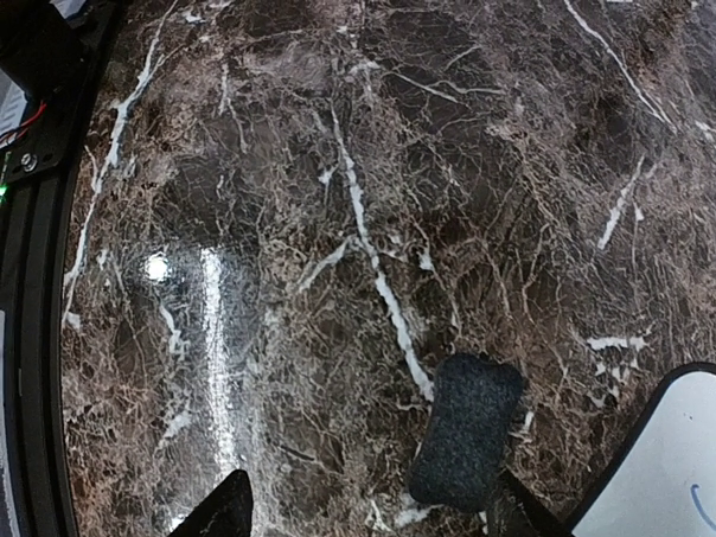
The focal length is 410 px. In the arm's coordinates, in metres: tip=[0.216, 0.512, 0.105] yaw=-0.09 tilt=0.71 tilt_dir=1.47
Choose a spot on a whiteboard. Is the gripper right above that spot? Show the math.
Whiteboard: pixel (678, 506)
Where the gripper would land: (369, 447)
Offset right in the image ≈ 0.134 m
Offset up in the image ≈ -0.035 m
Image right, in the arm's axes = (cos(yaw), sin(yaw)) = (cos(-0.09), sin(-0.09)) = (0.996, -0.090)
Image up, in the arm's axes = (-sin(yaw), cos(yaw)) = (0.090, 0.996)
Move = offset right · image right + offset up · image up = 0.134 · (0.996, -0.090) + (-0.035) · (0.090, 0.996) = (0.130, -0.047) m
Goal = tip + move = (0.216, 0.512) + (0.130, -0.047) = (0.346, 0.465) m
Length of the move = √(0.130² + (-0.047)²) = 0.138 m
Lined up (within 0.02 m)? 0.138 ≥ 0.02, so no
